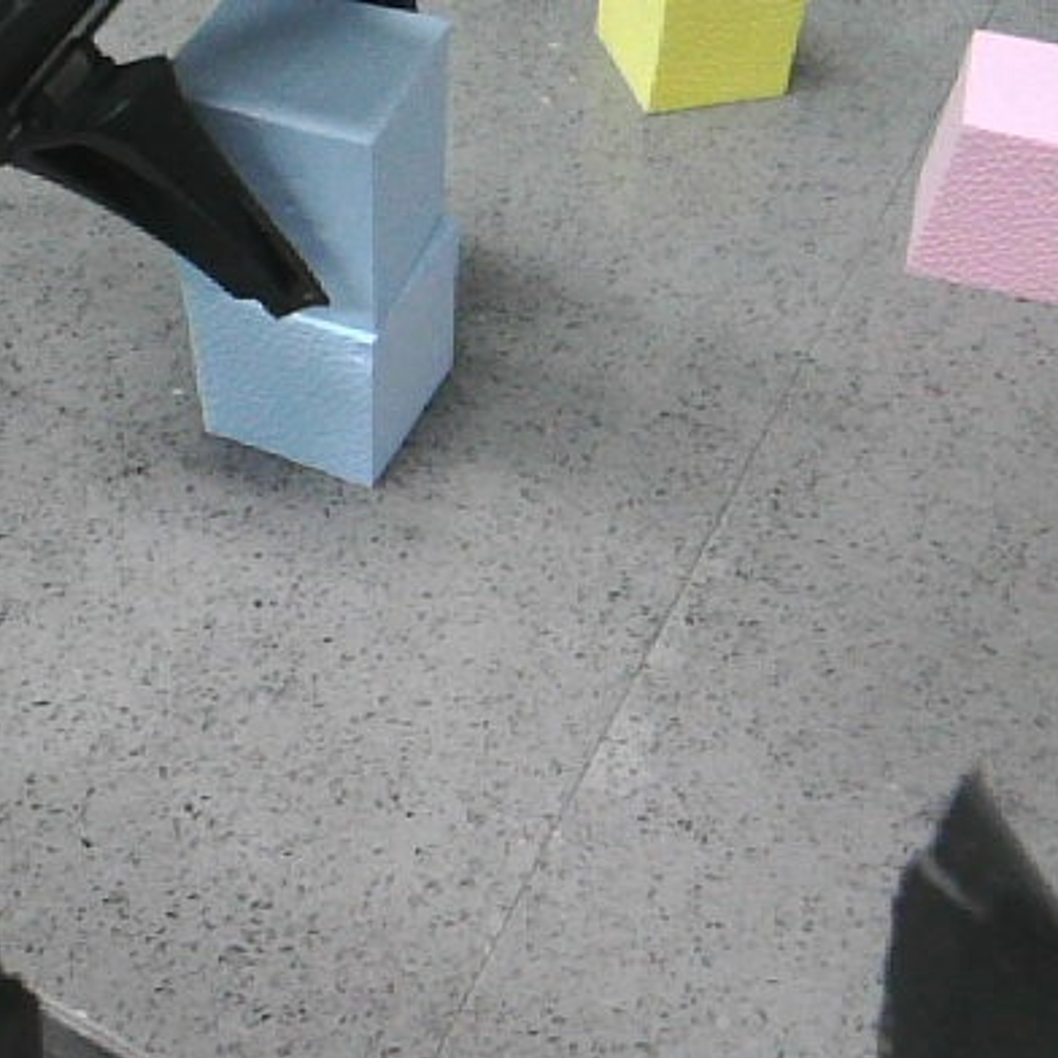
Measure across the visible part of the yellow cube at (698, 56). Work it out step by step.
Physical size ≈ 7.0 cm
Endpoints: (614, 56), (792, 56)
Size in pixels = 792 - 614 = 178 px
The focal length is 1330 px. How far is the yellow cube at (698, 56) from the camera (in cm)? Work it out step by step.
Distance from the camera = focal length · physical size / size in pixels = 1330 · 7.0 / 178 = 52.3 cm
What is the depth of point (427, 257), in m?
0.381
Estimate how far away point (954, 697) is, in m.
0.366
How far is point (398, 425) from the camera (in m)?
0.405
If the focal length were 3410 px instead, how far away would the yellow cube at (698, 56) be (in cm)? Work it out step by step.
Distance from the camera = focal length · physical size / size in pixels = 3410 · 7.0 / 178 = 134.1 cm
